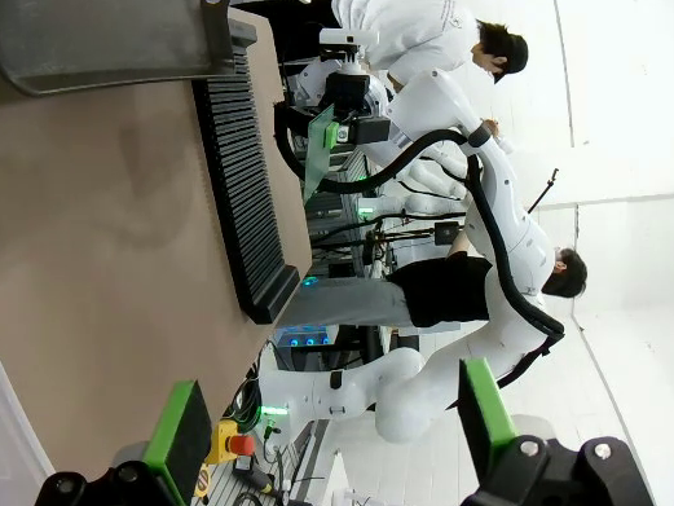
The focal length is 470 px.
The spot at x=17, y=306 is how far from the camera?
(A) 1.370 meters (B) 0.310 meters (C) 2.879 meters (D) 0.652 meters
B
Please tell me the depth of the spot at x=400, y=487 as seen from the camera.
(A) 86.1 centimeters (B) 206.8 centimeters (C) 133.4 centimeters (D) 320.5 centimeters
D
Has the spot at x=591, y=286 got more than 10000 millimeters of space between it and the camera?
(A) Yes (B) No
B
